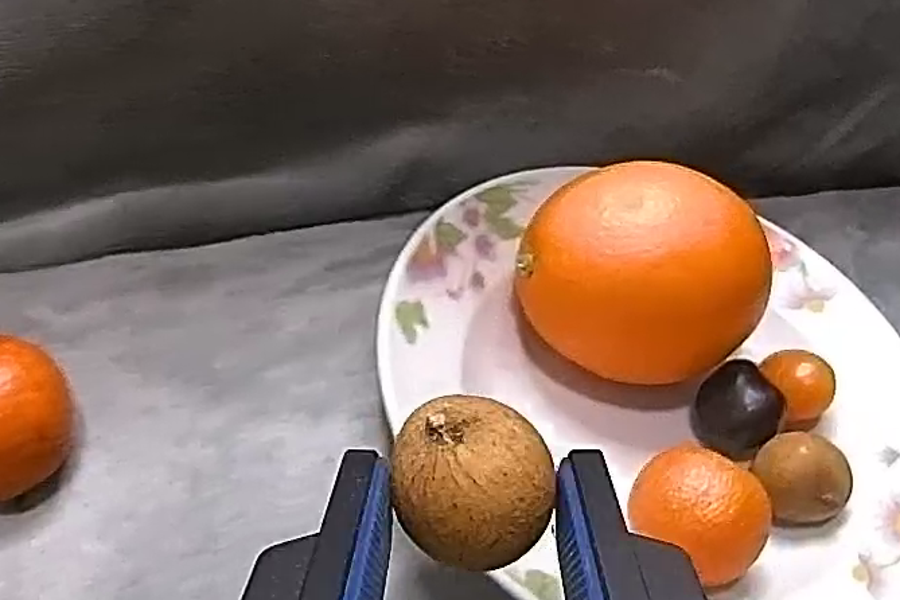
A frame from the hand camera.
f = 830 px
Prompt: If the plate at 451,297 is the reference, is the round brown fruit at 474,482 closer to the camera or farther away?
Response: closer

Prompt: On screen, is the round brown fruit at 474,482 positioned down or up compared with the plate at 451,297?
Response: down

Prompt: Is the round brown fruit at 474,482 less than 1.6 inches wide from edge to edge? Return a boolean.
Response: true

